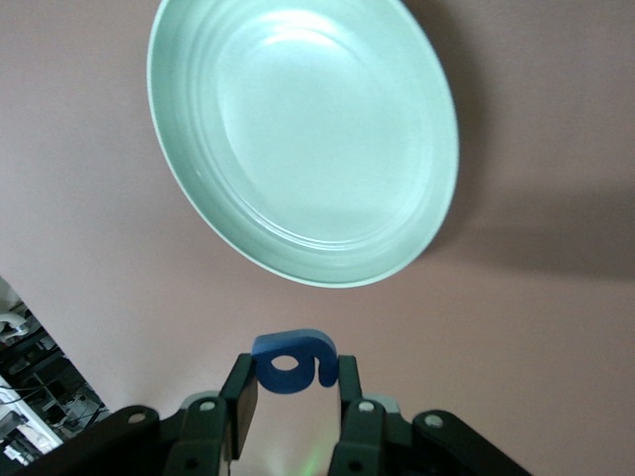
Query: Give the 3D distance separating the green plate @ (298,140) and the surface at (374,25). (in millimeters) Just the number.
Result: 83
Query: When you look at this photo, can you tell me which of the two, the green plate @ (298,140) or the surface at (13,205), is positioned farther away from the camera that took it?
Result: surface at (13,205)
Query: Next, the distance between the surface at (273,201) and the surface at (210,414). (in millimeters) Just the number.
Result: 184
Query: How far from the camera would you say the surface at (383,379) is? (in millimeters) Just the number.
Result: 342
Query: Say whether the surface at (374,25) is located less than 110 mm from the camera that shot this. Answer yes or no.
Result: no
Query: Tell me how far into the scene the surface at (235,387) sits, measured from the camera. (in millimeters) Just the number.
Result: 131
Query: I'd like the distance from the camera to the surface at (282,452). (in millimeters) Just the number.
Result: 546
